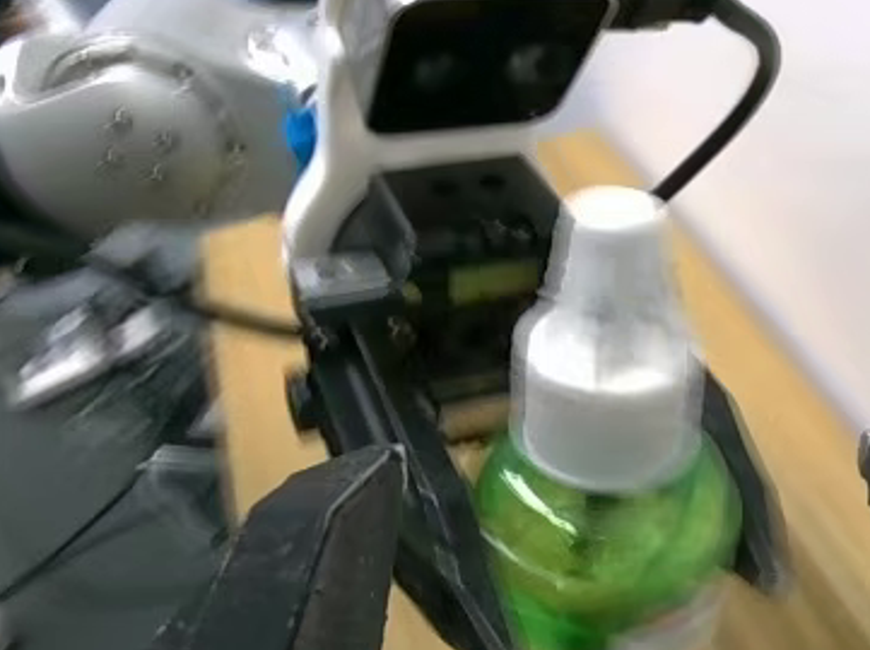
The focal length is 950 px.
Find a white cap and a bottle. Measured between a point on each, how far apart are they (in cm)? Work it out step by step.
White cap: pixel (608, 371), depth ≈ 13.1 cm
Bottle: pixel (608, 499), depth ≈ 14.1 cm
Offset in the image plane ≈ 1.9 cm
Depth offset = 14.1 − 13.1 = 1.0 cm
Straight-line distance = √(offset in the image plane² + depth offset²) = √(1.9² + 1.0²) = 2.1 cm
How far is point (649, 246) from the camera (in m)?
0.124
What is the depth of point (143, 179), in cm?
25.0
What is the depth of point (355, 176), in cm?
19.1
